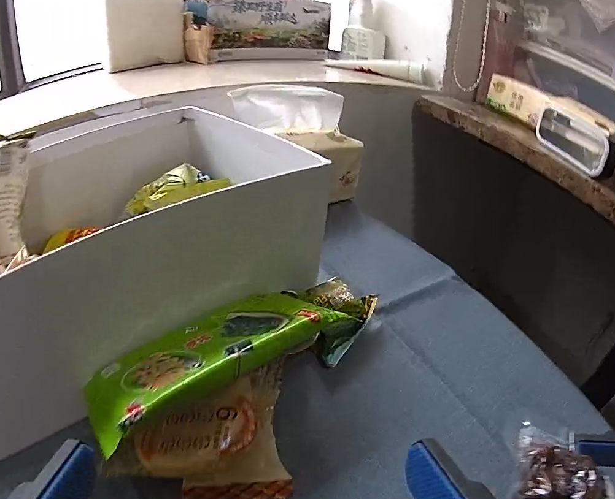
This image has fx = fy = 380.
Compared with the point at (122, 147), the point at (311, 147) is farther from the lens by 7.0cm.
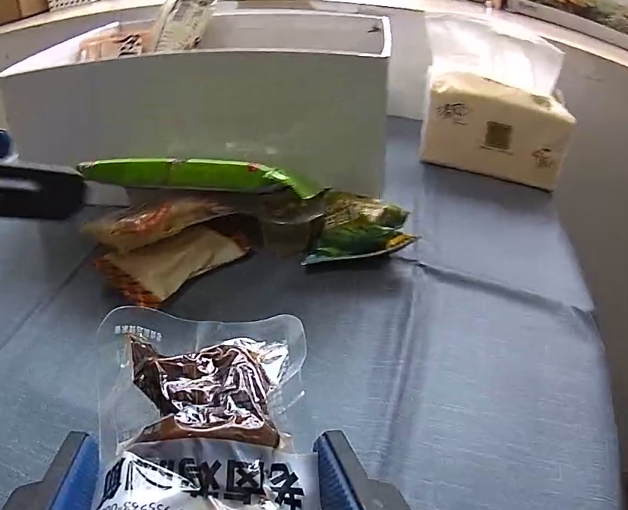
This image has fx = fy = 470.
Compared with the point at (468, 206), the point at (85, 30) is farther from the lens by 17.9cm.
